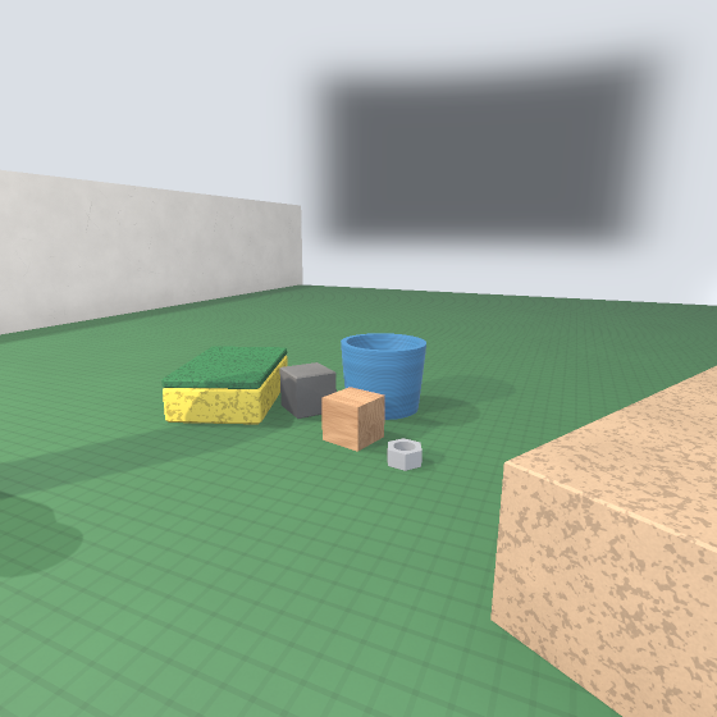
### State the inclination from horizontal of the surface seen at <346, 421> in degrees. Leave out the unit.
90

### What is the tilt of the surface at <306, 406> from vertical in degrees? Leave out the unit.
0

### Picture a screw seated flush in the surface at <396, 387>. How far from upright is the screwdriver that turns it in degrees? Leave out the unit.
85

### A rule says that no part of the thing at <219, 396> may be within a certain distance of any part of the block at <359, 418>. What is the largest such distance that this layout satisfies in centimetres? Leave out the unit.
5

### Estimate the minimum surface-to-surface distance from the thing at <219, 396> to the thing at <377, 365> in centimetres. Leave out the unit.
5

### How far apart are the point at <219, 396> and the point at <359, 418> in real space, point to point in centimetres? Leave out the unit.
10

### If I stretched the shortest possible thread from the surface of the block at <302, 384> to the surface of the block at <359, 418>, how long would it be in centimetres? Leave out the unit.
3

